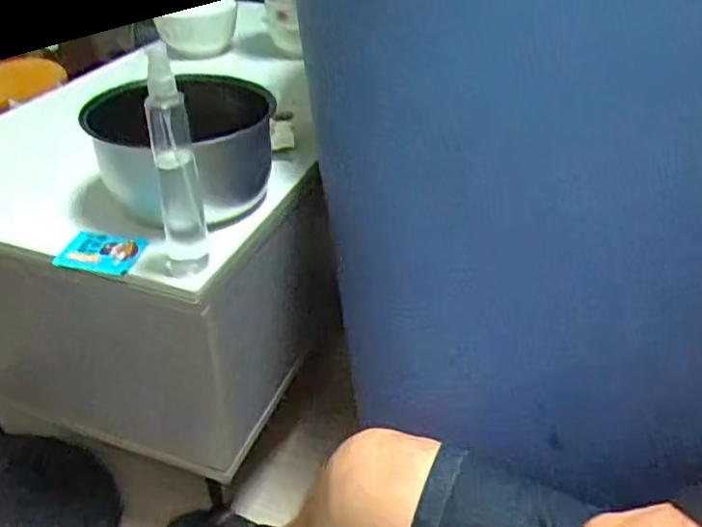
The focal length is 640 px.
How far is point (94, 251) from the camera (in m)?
0.641
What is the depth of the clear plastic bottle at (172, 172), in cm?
58.2
